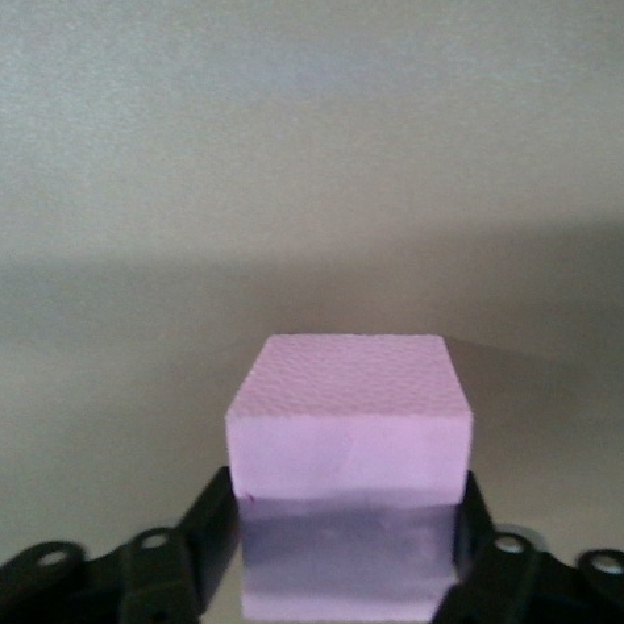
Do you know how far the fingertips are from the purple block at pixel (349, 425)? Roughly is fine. 0.06 meters
